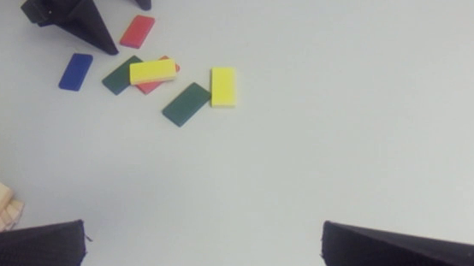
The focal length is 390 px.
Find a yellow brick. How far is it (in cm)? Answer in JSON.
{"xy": [152, 70], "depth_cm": 35.3}
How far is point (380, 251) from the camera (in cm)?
8.0
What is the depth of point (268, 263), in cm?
27.5
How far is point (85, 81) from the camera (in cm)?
36.1
